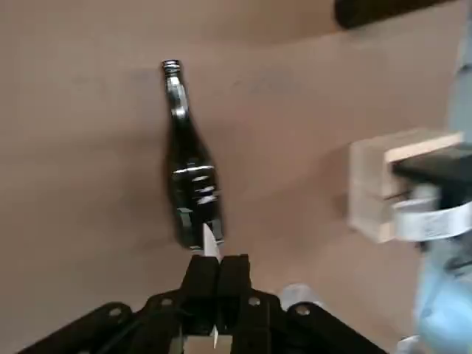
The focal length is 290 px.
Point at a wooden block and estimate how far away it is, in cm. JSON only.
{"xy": [376, 189], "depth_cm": 57.0}
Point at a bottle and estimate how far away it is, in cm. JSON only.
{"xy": [192, 181], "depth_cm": 43.1}
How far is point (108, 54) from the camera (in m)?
0.415
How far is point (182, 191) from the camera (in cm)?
43.4
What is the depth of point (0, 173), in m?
0.410
